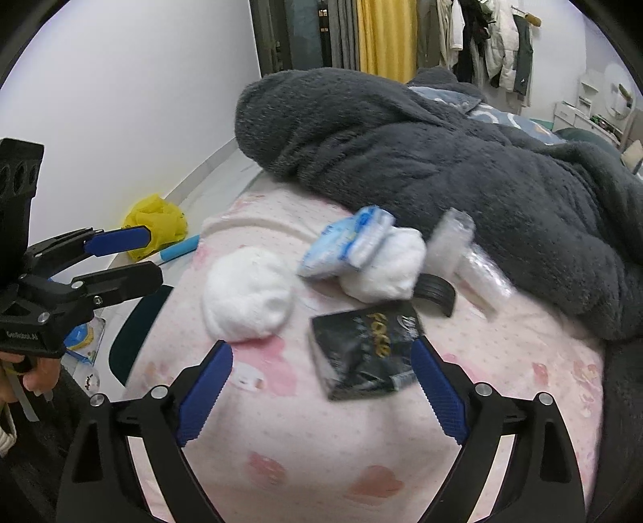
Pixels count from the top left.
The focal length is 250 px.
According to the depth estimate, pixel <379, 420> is 0.125 metres from the camera.
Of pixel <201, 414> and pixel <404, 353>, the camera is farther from pixel <404, 353>.
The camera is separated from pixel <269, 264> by 0.164 metres.
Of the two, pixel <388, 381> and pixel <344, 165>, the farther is pixel <344, 165>.
